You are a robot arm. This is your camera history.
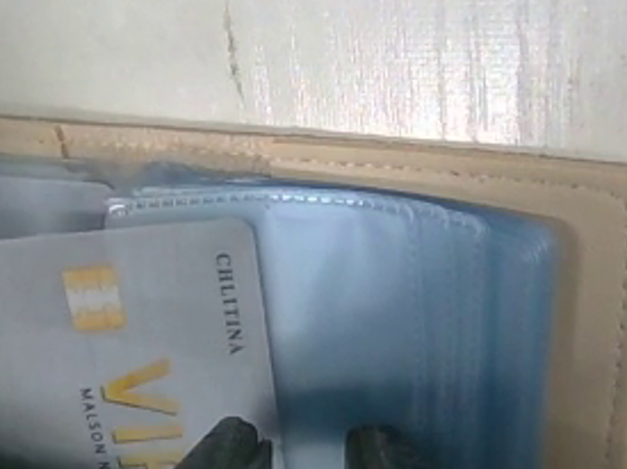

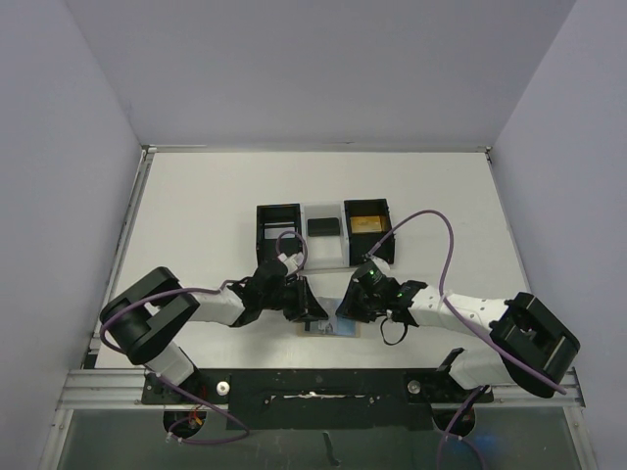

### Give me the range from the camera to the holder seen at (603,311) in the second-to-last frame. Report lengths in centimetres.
12.0 centimeters

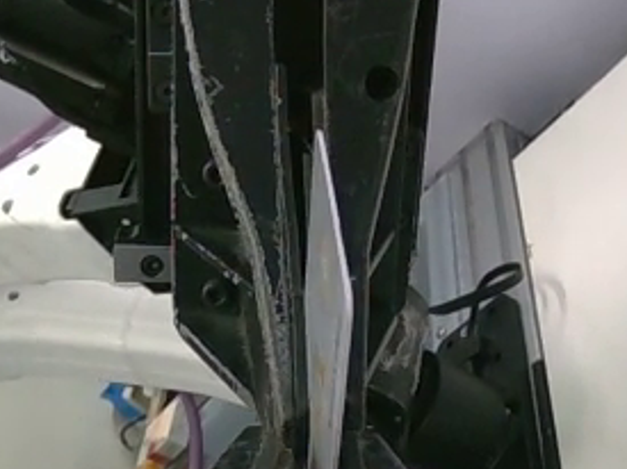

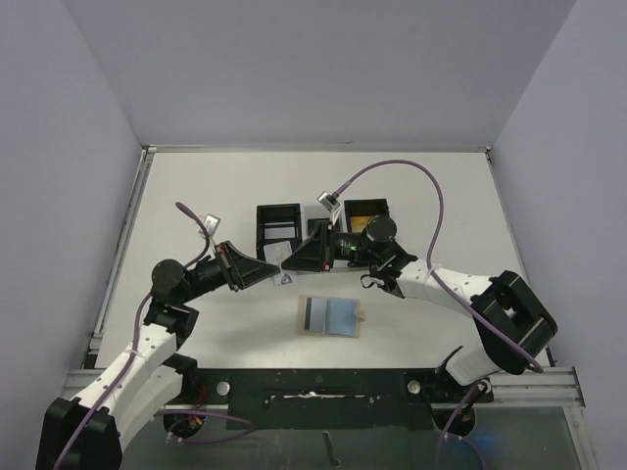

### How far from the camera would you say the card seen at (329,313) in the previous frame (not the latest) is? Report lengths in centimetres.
14.1 centimeters

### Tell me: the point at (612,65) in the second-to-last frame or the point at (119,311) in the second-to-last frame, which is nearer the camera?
The point at (119,311) in the second-to-last frame

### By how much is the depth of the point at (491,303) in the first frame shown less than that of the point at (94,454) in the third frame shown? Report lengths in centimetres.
232.5 centimeters

